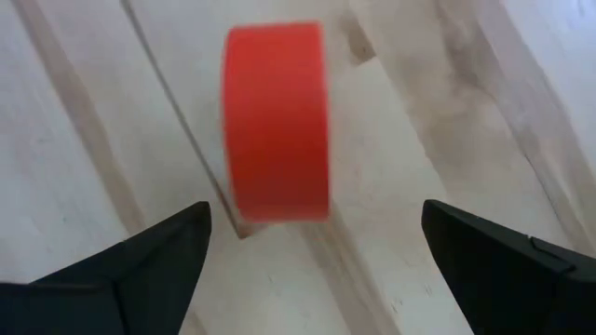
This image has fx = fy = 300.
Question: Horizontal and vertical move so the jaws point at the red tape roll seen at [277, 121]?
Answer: left 0.6 inches, then up 1.4 inches

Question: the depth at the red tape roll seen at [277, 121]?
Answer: 3.5 inches

